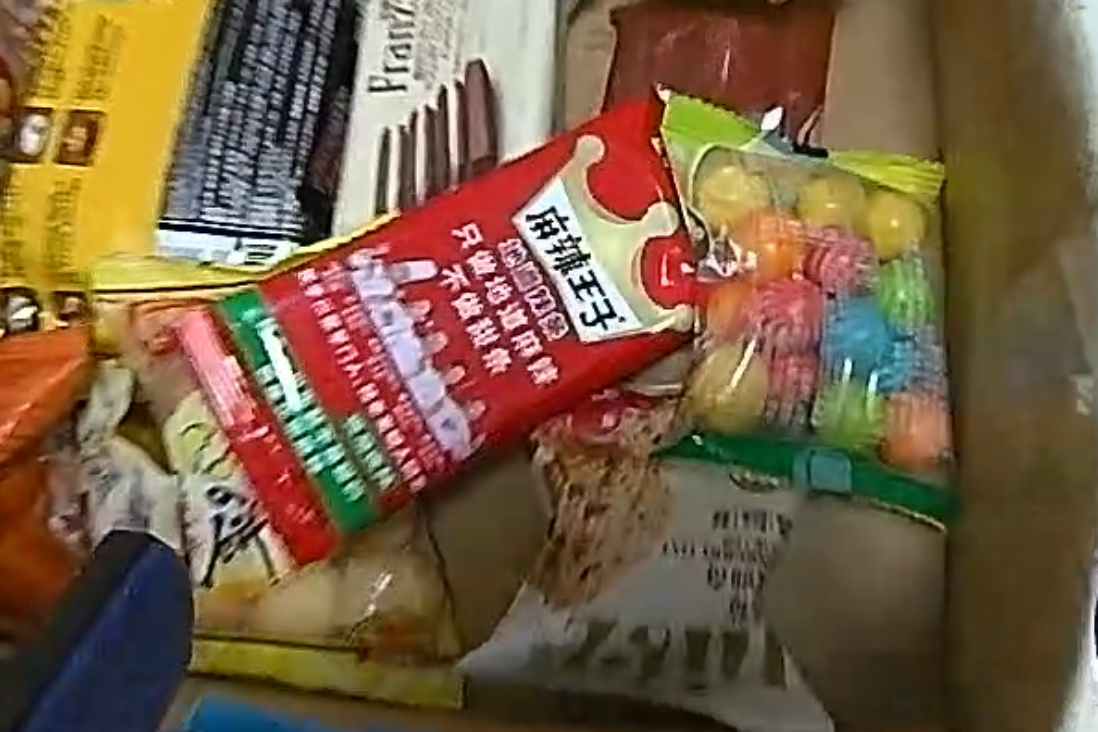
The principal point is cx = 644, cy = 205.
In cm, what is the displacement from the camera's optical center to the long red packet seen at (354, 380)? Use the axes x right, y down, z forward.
(-6.2, 3.5, 24.4)

